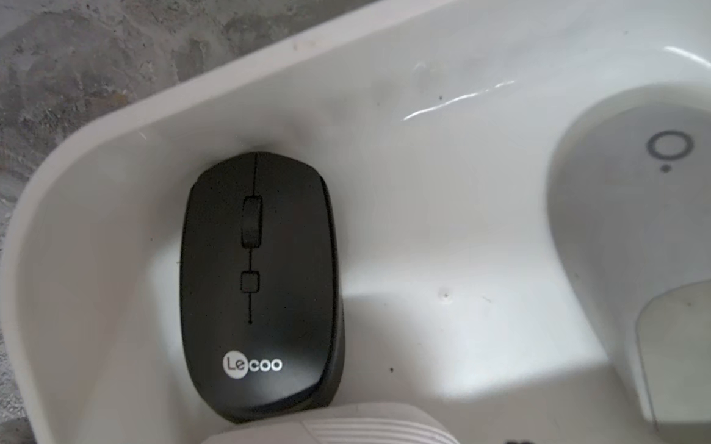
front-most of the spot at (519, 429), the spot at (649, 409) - the spot at (649, 409)
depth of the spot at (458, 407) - 17 centimetres
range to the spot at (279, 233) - 14 centimetres
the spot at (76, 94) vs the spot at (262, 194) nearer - the spot at (262, 194)
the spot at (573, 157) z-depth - 15 centimetres
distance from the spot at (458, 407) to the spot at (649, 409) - 6 centimetres
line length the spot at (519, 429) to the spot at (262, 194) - 13 centimetres
